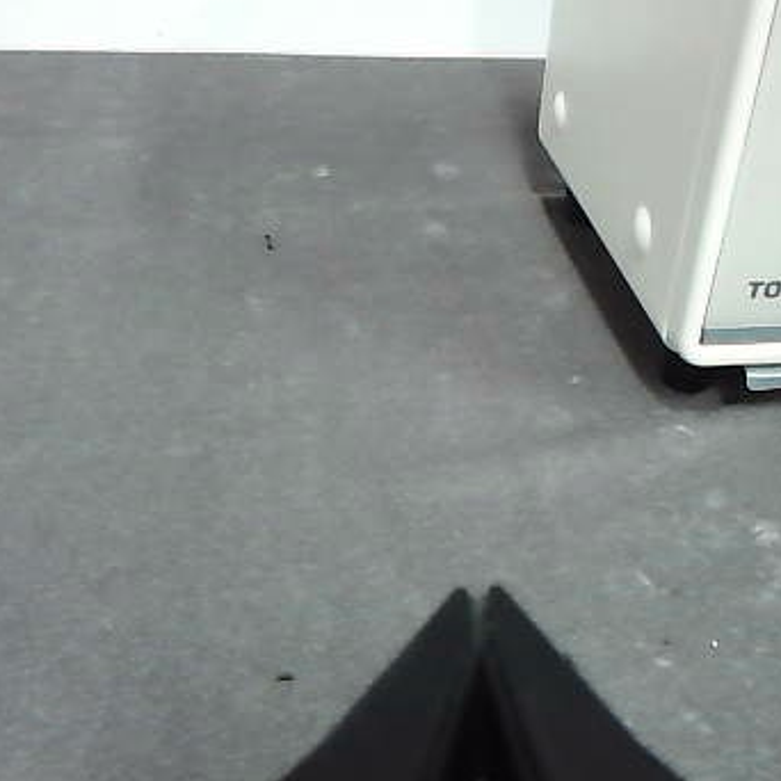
Q1. How do I reposition the tool tip sideways and up or down so it's aimed at the toaster oven located at column 693, row 117? Give it in centimetres. Round it.
A1. right 6, up 3

Q2. How far forward must the end effector still travel before its fingertips draw level with the toaster oven located at column 693, row 117? Give it in centimetres. Round it. Digits only.
A2. 22

